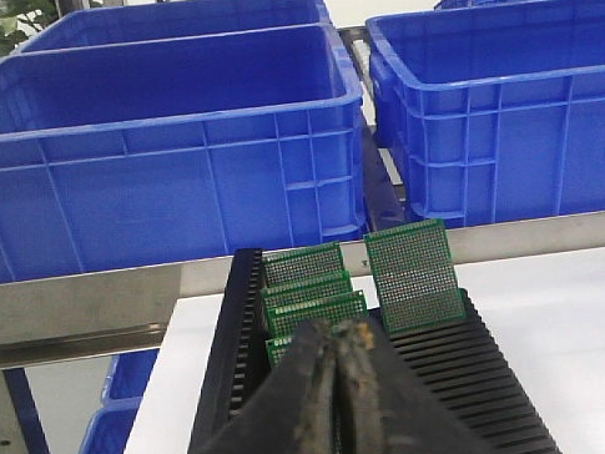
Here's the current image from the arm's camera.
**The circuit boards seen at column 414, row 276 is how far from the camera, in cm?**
Approximately 44.2 cm.

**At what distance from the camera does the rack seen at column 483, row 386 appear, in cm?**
Approximately 36.7 cm.

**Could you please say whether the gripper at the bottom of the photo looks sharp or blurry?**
The gripper looks blurry.

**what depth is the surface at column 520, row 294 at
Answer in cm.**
Approximately 52.6 cm.

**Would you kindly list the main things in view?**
Blue bins, green circuit boards, a black slotted rack, a white surface and a gripper.

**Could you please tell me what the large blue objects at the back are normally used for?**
They are normally used for storing or carrying things.

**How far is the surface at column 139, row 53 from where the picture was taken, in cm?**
Approximately 80.5 cm.

